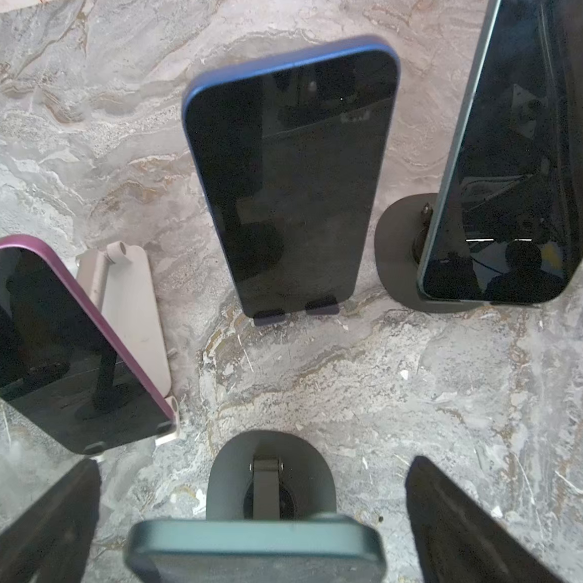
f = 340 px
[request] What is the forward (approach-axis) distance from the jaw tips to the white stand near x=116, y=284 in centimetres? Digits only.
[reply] 16.9
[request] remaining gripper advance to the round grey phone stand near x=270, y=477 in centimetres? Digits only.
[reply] 6.8
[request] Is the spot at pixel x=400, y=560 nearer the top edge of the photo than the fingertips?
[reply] no
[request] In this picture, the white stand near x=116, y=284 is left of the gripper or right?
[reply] left
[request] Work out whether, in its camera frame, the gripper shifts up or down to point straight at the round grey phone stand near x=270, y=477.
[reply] down
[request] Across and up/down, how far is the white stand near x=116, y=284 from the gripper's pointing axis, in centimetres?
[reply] left 10.0, then down 2.9
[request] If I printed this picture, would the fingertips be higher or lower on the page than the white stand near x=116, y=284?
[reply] lower
